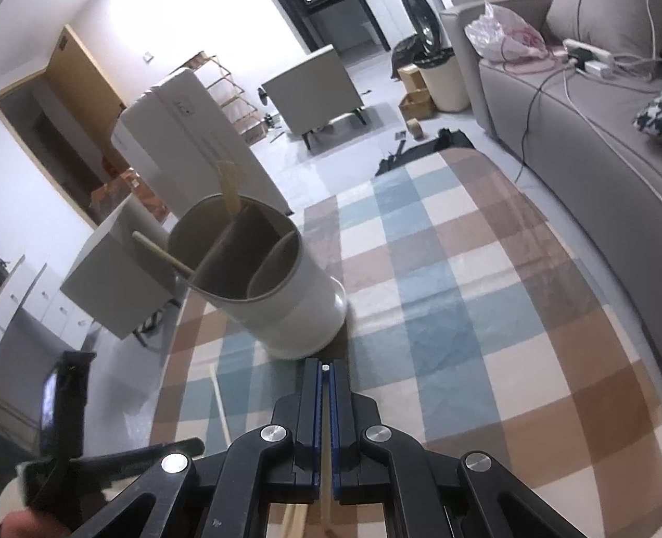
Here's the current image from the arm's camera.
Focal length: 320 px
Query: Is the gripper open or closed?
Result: Closed, or nearly so
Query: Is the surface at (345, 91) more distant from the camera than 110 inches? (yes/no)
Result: No.
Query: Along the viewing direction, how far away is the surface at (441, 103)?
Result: 50.7 inches.
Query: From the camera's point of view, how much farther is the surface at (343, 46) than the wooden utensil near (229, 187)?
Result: 122.5 inches.
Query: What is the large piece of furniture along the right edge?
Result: A grey sofa
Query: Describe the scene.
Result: A tilted view of a living room shows a table covered with a checkered cloth in blue, brown and white. A white container holding utensils stands on the table, with a few thin sticks lying near it. A grey sofa with cables and a plastic bag is on the right, and boxes and furniture are in the background.
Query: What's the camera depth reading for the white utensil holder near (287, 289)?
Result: 10.8 inches.
